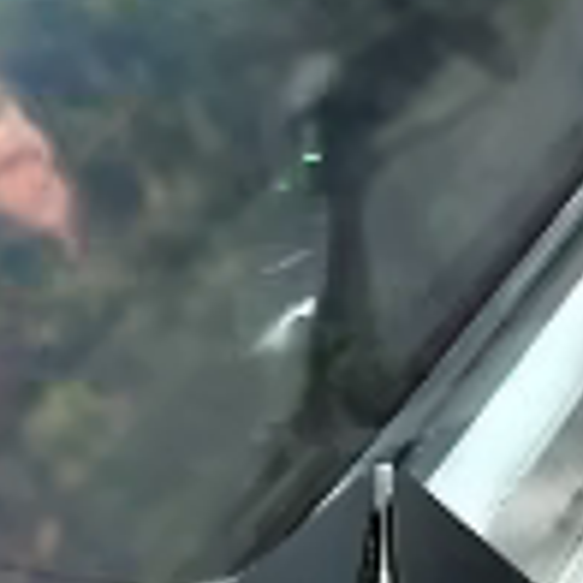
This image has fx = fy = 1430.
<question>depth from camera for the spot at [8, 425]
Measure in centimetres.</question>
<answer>That's 51.7 centimetres.</answer>
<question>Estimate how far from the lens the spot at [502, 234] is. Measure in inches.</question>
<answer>Roughly 27.6 inches from the viewpoint.</answer>
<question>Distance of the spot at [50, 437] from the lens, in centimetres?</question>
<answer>The spot at [50, 437] sits about 52.9 centimetres away.</answer>
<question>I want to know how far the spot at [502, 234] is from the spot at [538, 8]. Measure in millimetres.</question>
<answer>Somewhere around 124 millimetres.</answer>
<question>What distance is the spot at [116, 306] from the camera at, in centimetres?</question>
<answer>Its depth is about 55.0 centimetres.</answer>
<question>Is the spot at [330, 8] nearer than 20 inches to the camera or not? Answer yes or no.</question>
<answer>no</answer>
